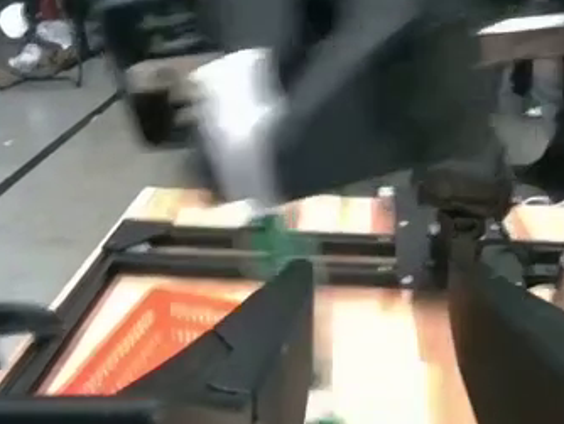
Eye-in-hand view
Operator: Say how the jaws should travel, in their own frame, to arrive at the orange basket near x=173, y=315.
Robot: 6.1 in left / 8.3 in down / 12.5 in forward.
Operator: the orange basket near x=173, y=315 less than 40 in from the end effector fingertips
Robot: Yep.
